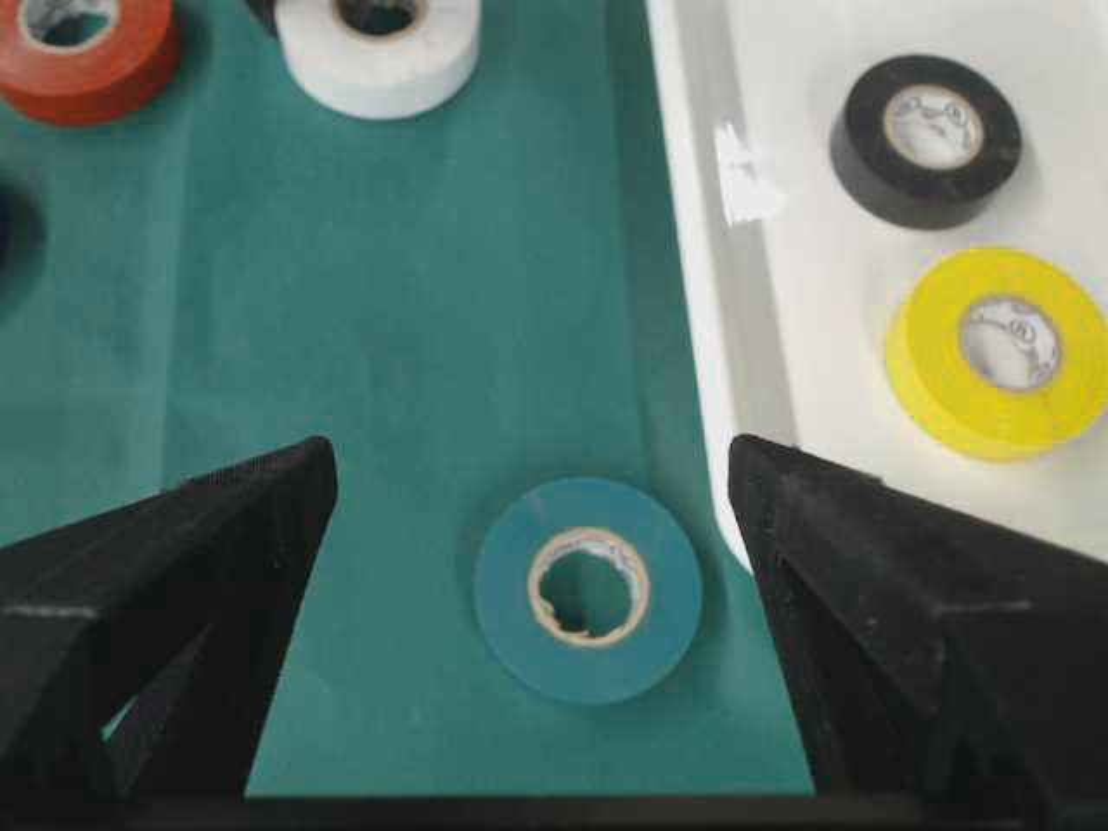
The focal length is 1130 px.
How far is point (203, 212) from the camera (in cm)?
39.9
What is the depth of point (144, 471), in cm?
36.4
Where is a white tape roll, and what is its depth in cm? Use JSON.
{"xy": [402, 73], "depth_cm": 40.7}
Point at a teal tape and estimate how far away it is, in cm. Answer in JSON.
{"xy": [575, 674], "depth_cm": 33.5}
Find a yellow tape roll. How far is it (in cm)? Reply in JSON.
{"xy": [998, 341], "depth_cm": 39.8}
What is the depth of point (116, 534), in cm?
11.0
